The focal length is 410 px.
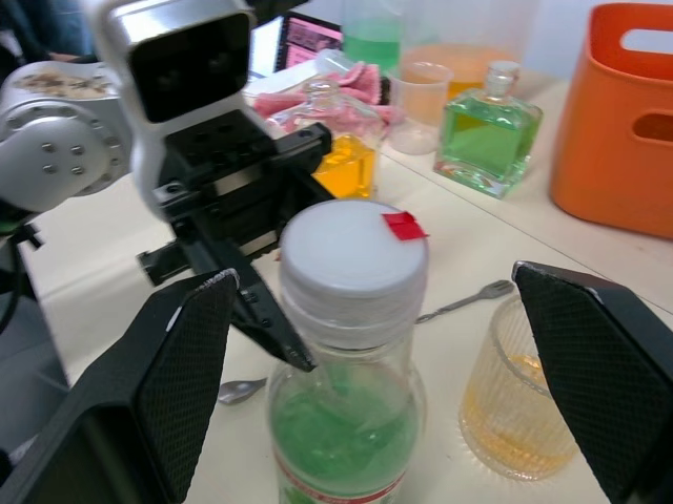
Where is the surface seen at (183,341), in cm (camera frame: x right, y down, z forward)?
(-2.6, 1.6, 6.9)

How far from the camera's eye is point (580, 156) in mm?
374

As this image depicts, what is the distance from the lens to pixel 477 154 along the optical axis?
17.14 inches

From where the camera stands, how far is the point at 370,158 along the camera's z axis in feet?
1.232

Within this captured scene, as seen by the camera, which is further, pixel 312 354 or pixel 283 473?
pixel 283 473

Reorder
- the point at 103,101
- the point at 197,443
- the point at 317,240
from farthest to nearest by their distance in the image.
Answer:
1. the point at 103,101
2. the point at 317,240
3. the point at 197,443

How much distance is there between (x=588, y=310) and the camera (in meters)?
0.073

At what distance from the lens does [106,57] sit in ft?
0.418

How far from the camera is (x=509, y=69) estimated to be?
0.394m

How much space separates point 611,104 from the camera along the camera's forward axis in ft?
1.080

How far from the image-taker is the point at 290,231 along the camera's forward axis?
102 mm

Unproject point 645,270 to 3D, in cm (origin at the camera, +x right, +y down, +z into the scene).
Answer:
(27.4, 1.9, 36.1)

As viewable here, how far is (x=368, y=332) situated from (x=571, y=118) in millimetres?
372

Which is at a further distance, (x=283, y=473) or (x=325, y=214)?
(x=283, y=473)

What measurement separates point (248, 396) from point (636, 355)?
25.4cm

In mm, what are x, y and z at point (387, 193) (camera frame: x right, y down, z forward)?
(56, -61, 457)

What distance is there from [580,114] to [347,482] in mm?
361

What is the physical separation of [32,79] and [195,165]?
0.124m

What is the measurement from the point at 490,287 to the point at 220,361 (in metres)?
0.304

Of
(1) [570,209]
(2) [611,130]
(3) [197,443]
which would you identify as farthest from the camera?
(1) [570,209]

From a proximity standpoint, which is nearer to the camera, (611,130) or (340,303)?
(340,303)

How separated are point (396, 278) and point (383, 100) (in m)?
0.564

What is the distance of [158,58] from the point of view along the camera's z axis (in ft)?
0.406
